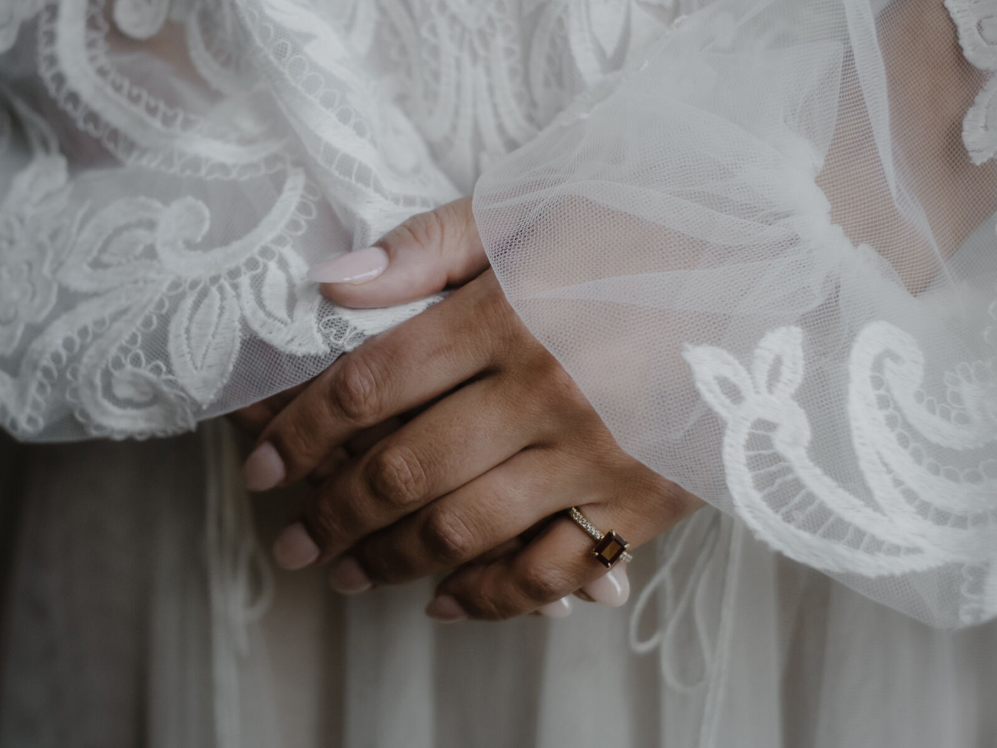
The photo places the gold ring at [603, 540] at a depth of 0.20 m.
